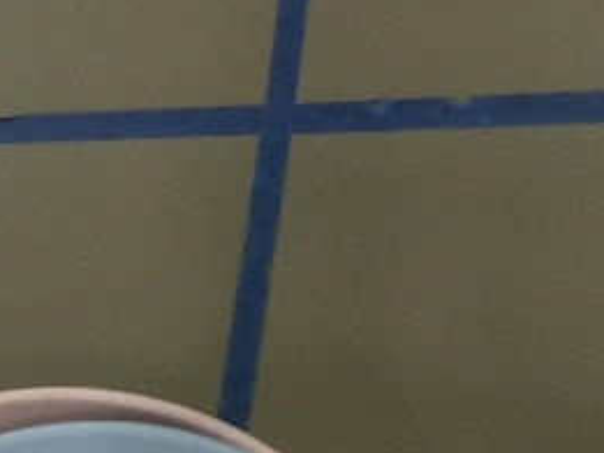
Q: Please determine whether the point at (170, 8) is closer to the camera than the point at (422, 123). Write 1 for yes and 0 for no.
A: 0
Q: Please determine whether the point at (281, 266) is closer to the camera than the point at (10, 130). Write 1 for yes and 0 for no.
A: 1
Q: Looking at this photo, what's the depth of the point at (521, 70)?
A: approx. 0.301 m
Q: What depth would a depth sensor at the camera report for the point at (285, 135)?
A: approx. 0.319 m
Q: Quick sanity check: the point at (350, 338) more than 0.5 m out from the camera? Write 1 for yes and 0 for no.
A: 0
